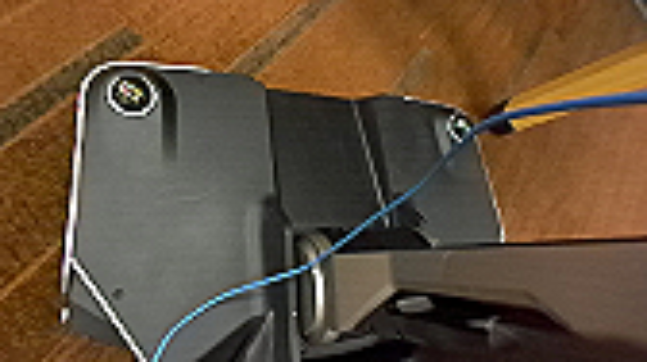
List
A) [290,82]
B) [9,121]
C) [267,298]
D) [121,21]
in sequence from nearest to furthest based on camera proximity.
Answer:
[267,298] < [9,121] < [121,21] < [290,82]

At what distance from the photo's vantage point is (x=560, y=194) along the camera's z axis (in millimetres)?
1259

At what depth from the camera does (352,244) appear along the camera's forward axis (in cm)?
39.6

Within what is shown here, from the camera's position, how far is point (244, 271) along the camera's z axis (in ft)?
1.355

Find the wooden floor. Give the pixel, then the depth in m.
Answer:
(579, 182), 1.338 m

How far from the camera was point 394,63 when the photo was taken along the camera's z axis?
101.4 centimetres

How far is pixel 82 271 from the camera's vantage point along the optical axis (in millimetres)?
357

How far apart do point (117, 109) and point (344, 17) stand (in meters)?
0.738

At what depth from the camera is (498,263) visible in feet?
0.677

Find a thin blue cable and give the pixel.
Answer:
[387, 209]

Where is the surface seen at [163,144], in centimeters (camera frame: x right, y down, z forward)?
(-19.6, -4.5, 42.9)

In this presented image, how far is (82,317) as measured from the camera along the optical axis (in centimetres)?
38.8

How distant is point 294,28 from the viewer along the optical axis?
0.900 metres

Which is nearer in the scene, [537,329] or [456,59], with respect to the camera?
[537,329]

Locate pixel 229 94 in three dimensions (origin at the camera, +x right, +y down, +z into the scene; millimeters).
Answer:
(-130, -121, 484)

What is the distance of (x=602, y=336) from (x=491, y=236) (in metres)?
0.507

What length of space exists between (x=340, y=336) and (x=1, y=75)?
72.0 cm

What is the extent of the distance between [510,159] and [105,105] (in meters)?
1.164

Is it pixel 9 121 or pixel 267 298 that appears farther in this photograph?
pixel 9 121
